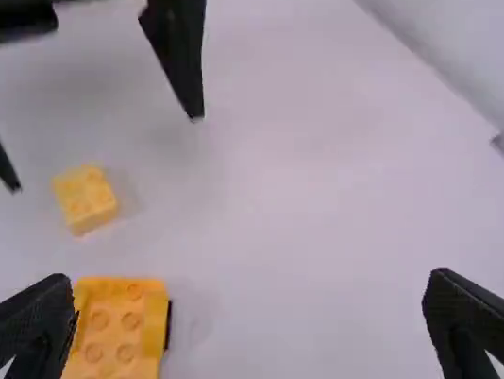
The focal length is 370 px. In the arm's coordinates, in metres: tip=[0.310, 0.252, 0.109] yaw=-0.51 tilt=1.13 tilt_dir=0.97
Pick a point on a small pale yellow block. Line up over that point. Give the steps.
Small pale yellow block: at (84, 199)
Spot straight below the gripper: (201, 376)
Offset right in the image ≈ -0.085 m
Offset up in the image ≈ 0.095 m
Image right, in the arm's axes = (cos(yaw), sin(yaw)) = (cos(-0.51), sin(-0.51)) = (0.873, -0.488)
Image up, in the arm's axes = (-sin(yaw), cos(yaw)) = (0.488, 0.873)
Move = offset right * image right + offset up * image up = -0.085 * (0.873, -0.488) + 0.095 * (0.488, 0.873) = (-0.028, 0.124) m
Target = tip + move = (0.310, 0.252) + (-0.028, 0.124) = (0.282, 0.376) m
Length of the move = sqrt((-0.028)^2 + 0.124^2) = 0.127 m
Lined up to begin with (within 0.02 m)? 0.127 >= 0.02, so no
